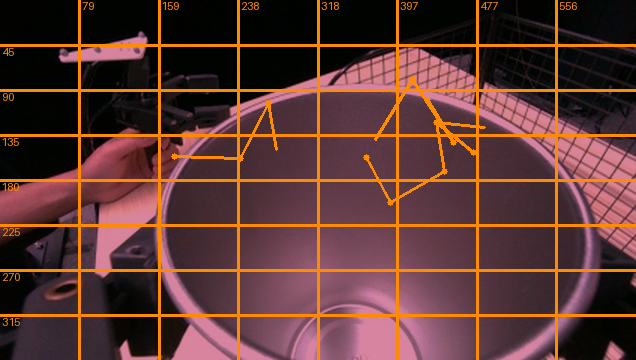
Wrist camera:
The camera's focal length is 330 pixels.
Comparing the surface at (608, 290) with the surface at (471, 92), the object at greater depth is the surface at (471, 92).
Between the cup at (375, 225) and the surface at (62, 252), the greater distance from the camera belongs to the surface at (62, 252).
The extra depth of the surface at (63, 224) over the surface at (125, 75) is 39.4 inches.
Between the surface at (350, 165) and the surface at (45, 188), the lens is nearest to the surface at (350, 165).
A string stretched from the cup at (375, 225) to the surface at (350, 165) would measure 1.0 inches.
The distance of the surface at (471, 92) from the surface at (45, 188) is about 23.7 inches.
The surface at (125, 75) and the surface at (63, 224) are 53.2 inches apart.
